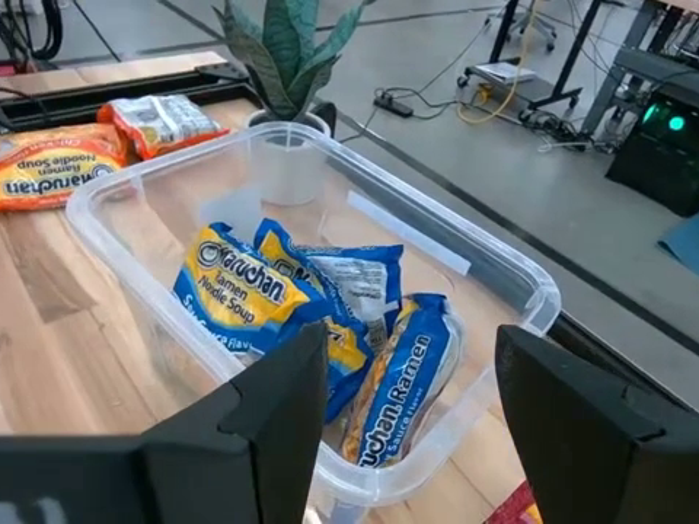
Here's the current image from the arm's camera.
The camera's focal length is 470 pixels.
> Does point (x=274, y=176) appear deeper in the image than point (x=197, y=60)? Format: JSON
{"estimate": false}
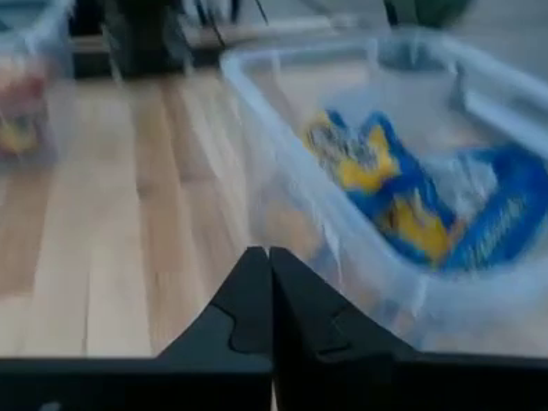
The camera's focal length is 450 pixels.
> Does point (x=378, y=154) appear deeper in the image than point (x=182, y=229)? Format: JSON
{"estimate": false}
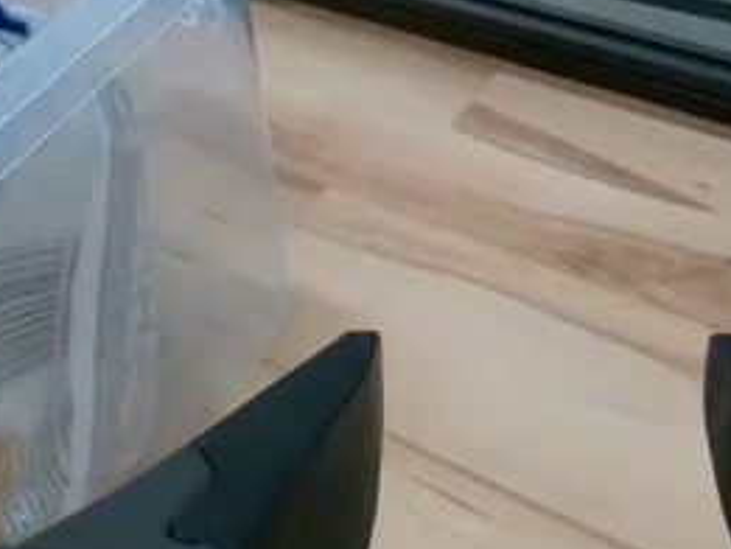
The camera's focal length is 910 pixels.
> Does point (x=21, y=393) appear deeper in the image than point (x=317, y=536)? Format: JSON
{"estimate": true}
